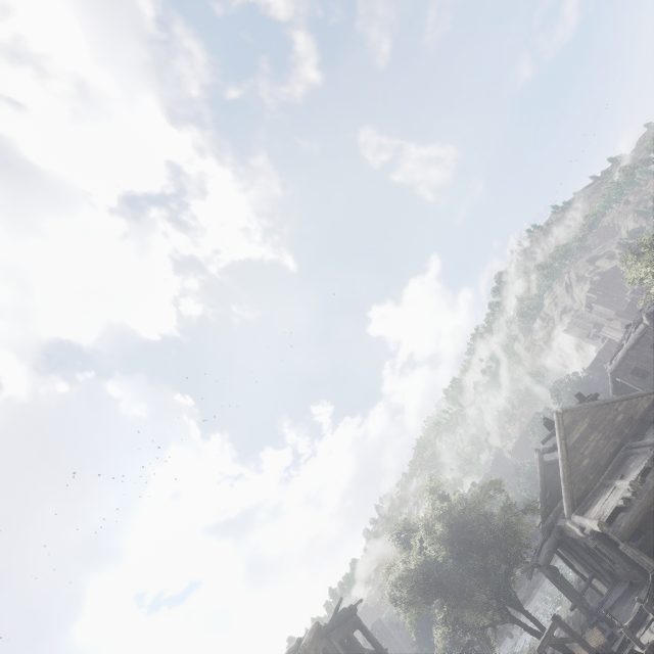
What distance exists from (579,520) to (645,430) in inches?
228

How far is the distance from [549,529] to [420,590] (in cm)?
1102

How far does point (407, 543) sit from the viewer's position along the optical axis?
27.2 metres

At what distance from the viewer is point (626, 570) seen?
46.1 feet

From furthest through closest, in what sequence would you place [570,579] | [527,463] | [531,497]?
1. [527,463]
2. [531,497]
3. [570,579]

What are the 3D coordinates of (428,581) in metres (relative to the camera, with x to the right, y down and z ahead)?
(6.96, 17.46, 22.39)

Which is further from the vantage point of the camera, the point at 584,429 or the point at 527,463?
the point at 527,463

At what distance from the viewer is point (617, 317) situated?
2479 inches

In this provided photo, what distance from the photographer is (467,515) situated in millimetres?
25031

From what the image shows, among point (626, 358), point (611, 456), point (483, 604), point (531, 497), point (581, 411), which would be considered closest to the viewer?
point (611, 456)

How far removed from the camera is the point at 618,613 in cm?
1442

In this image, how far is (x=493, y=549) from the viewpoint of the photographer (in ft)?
76.5

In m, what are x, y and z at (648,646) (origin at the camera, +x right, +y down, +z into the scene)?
(10.84, 10.77, 11.03)

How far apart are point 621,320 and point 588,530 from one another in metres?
67.9

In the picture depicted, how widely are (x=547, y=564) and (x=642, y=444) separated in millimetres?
8747

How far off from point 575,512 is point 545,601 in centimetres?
4148

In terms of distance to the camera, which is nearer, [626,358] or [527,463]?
[626,358]

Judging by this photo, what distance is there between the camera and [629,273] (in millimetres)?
22406

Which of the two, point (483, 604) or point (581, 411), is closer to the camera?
point (581, 411)

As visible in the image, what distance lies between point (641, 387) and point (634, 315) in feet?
169

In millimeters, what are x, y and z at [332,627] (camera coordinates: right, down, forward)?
(283, 15142, 16453)

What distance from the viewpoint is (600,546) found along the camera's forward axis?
566 inches

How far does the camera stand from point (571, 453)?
16.9 meters
